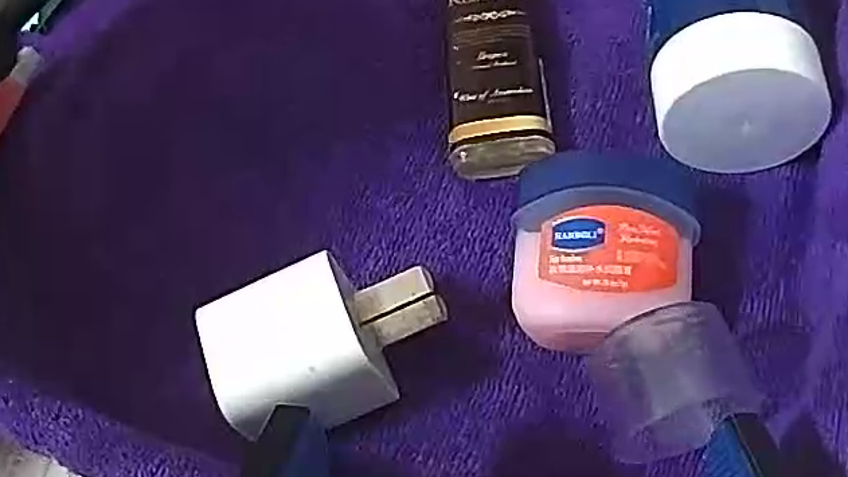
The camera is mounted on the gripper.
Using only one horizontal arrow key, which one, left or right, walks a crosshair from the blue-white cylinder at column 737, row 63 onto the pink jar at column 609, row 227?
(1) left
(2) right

1

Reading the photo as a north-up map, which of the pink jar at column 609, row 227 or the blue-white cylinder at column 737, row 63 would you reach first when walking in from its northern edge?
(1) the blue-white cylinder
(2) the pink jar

1

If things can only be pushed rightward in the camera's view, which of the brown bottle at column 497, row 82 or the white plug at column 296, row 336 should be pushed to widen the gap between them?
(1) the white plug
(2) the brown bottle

2

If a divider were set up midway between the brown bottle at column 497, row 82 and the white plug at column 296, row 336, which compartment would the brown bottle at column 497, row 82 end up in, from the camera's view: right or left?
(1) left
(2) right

2

